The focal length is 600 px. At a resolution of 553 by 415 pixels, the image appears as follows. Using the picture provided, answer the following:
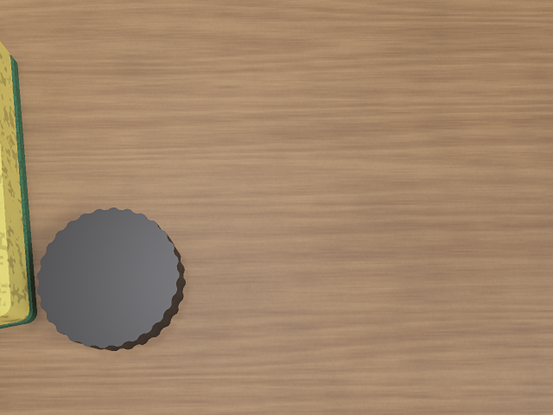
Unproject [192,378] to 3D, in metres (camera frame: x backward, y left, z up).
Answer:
(-0.204, 0.029, -0.058)

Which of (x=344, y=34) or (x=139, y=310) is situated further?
(x=344, y=34)

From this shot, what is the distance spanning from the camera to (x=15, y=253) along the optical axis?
200 millimetres

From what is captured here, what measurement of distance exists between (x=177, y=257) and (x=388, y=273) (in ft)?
0.245

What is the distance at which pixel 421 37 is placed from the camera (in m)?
0.243

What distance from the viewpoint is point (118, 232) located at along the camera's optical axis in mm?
203

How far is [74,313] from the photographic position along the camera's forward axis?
0.195 m

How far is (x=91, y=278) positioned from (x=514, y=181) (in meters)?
0.156

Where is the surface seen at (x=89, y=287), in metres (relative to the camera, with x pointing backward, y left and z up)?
(-0.198, 0.061, -0.026)

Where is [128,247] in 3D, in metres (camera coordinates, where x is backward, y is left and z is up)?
(-0.202, 0.050, -0.013)

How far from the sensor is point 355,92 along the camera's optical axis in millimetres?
236

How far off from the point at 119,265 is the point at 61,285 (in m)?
0.020

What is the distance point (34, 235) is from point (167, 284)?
0.058 m

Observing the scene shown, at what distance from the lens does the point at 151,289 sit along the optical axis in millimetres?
198

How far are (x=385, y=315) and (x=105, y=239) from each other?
100mm

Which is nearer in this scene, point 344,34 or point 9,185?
point 9,185

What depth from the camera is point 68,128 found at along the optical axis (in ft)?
0.757

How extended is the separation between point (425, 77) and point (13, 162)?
0.517 feet

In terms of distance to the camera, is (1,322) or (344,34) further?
(344,34)

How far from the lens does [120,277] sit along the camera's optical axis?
19.9 centimetres

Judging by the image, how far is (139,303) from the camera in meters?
0.196
